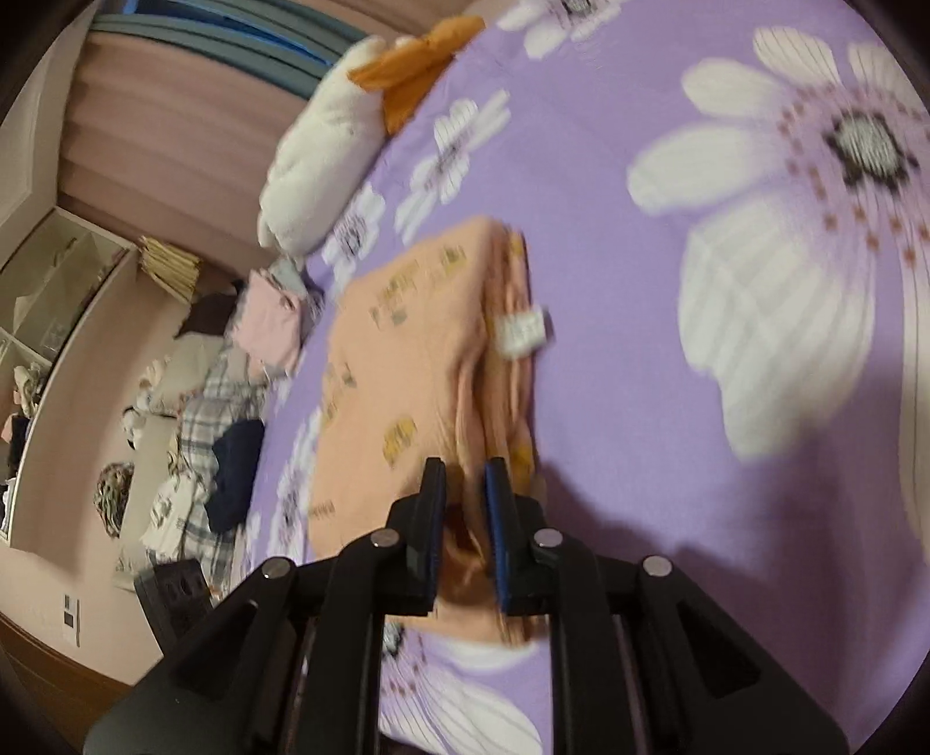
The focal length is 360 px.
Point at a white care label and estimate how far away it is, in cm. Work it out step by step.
Location: (518, 334)
Edge pixels: (495, 342), (545, 326)
Size in the image = √((545 − 495)² + (342 − 326)²) = 52 px
Physical size ≈ 2.4 cm
Distance from the camera = focal length × physical size / size in the image = 360 × 2.4 / 52 = 16.6 cm
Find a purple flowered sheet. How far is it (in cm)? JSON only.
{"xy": [712, 174], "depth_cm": 10.3}
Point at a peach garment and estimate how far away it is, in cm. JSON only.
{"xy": [418, 384], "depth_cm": 15.8}
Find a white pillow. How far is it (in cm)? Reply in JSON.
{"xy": [324, 155], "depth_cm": 51.5}
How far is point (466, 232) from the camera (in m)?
0.193
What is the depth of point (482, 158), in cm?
30.8
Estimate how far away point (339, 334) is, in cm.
24.6
